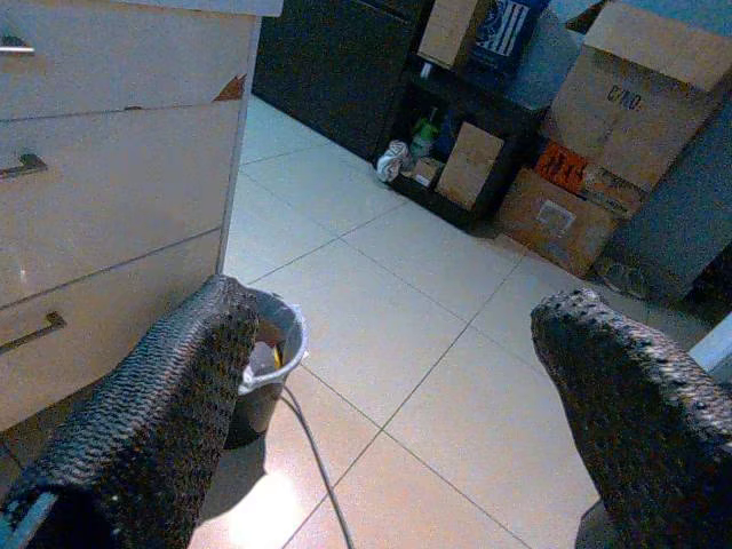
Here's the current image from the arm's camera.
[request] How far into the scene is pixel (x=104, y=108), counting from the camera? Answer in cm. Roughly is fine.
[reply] About 57cm.
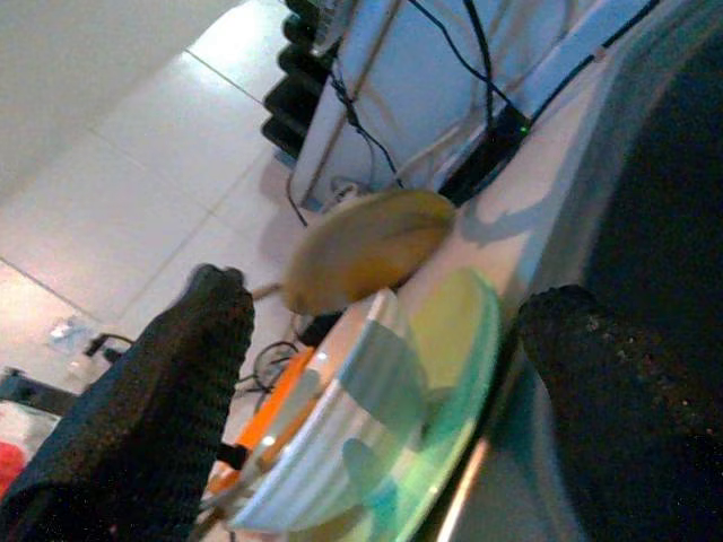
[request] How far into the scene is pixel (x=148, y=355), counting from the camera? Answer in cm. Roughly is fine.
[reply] About 7cm.
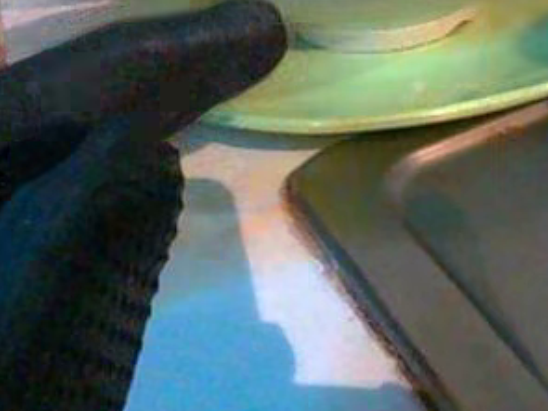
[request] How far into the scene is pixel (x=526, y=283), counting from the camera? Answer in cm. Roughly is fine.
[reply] About 16cm.
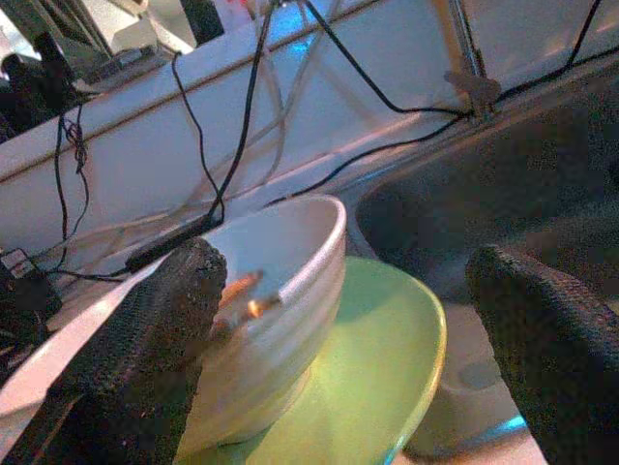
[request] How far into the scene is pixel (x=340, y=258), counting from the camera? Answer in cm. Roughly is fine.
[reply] About 16cm.
